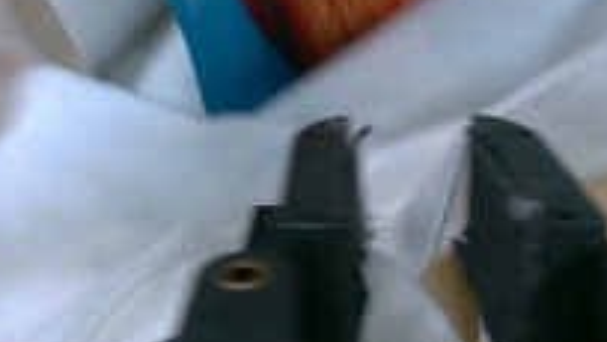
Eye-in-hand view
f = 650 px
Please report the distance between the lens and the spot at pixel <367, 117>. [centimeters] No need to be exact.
Around 17 cm.

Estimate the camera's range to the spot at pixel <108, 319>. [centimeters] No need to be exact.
The spot at pixel <108, 319> sits about 17 cm away.

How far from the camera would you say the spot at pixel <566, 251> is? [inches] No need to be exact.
Somewhere near 3 in.

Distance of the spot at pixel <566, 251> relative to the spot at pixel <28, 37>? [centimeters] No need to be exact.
Roughly 21 cm in a straight line.

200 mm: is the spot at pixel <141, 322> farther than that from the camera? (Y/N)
N

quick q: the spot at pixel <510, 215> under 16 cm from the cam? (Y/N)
Y

